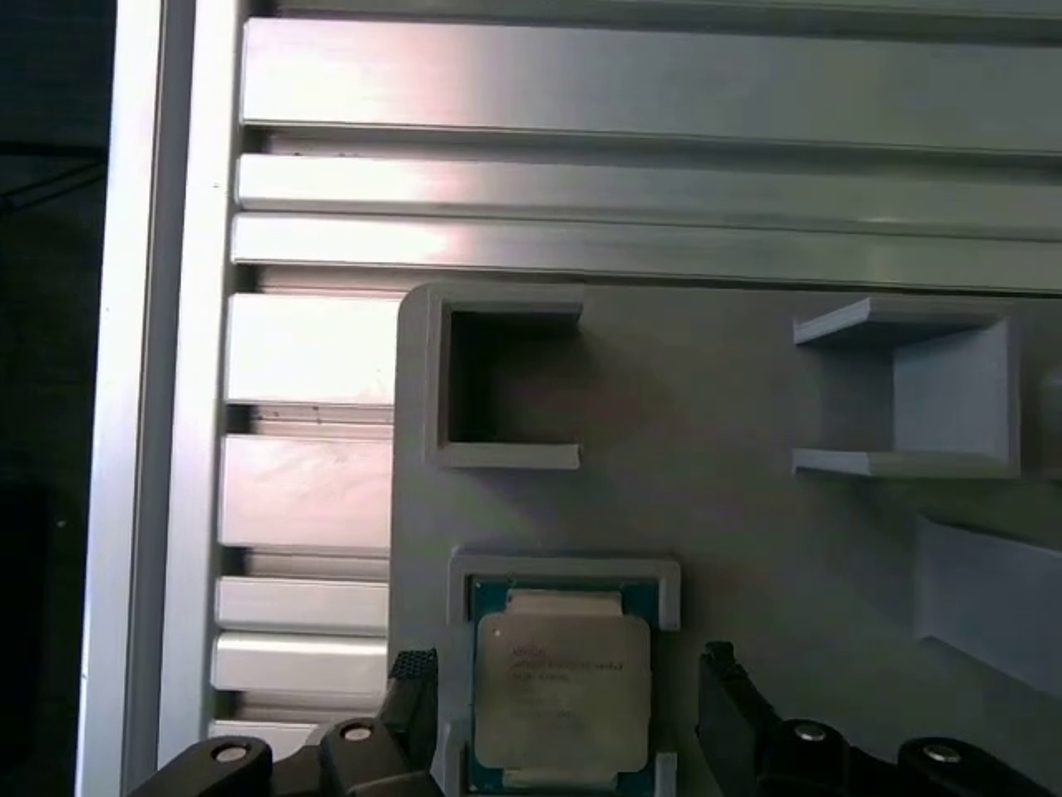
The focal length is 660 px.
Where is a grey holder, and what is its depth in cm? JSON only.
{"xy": [920, 374], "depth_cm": 16.6}
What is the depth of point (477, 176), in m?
0.188
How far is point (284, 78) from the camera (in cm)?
18.8
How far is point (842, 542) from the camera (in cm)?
17.7
